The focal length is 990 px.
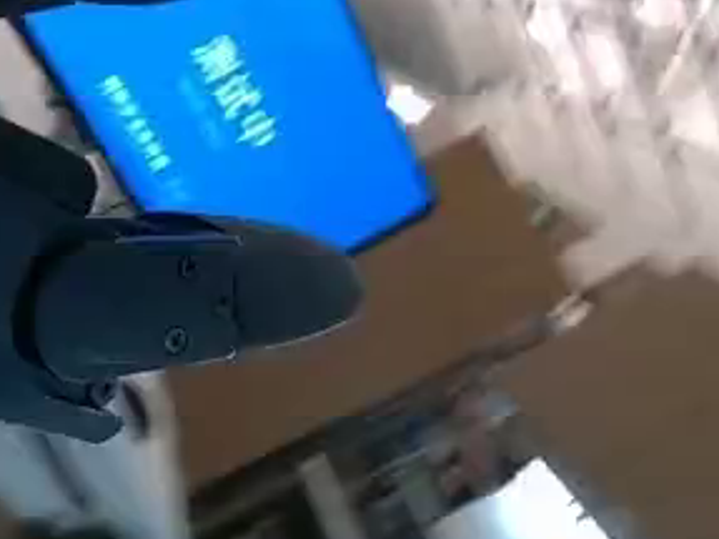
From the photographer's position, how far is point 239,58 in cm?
107.5

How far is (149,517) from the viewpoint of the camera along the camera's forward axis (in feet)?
3.578

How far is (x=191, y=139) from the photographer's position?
1.095 meters

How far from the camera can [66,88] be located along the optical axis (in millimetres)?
1026

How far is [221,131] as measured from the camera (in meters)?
1.104

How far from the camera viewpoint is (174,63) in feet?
3.451

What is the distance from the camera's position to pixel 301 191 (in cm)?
117.7

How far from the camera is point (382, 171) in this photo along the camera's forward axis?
1.202 metres
